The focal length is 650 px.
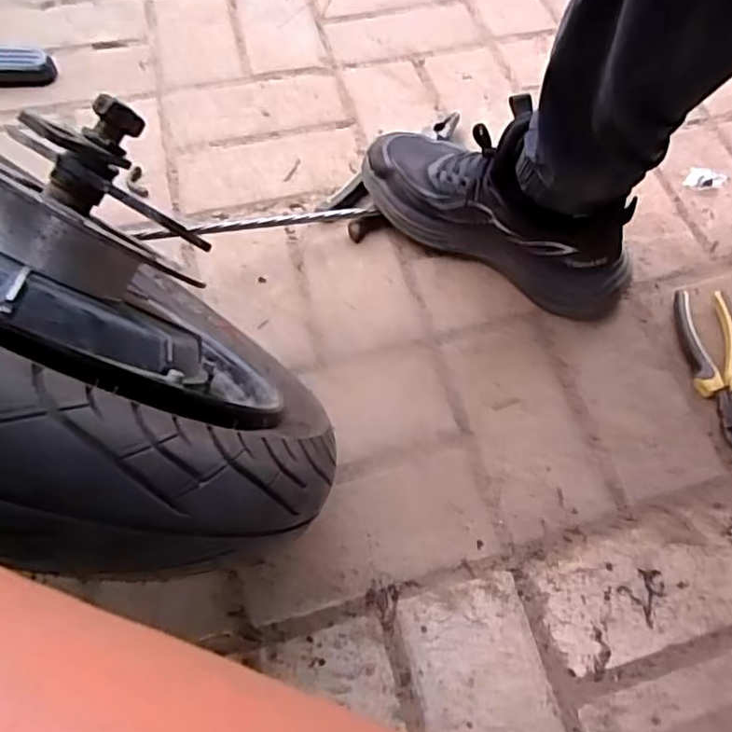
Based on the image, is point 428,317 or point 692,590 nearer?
point 692,590

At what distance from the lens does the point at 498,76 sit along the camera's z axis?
753 mm

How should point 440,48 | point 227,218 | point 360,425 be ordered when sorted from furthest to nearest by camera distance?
point 440,48 > point 227,218 > point 360,425

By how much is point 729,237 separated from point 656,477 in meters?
0.281

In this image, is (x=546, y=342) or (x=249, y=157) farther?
(x=249, y=157)

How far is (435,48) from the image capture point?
2.590 feet

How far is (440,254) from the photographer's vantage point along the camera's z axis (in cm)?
61.9

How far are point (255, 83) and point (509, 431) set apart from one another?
0.510 metres

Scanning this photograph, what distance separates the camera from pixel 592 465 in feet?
1.630

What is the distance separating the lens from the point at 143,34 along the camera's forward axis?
809 mm

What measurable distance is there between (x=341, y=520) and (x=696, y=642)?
0.264m

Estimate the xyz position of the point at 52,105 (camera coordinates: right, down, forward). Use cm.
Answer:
(-33.7, -28.4, 75.3)

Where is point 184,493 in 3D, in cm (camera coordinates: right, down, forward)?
(-6.5, 4.6, 24.5)

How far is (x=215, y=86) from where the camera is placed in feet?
2.508

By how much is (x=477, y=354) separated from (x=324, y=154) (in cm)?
28.9

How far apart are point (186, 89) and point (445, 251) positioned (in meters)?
0.373

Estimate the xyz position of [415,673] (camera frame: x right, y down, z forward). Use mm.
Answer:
(35, 204, 431)

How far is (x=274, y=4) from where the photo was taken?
0.843m

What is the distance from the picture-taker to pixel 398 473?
50.5 cm

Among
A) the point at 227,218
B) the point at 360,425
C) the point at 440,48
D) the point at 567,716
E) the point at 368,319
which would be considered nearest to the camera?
the point at 567,716

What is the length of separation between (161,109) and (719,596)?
0.721m

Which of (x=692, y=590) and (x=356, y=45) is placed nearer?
(x=692, y=590)

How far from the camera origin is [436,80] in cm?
75.8
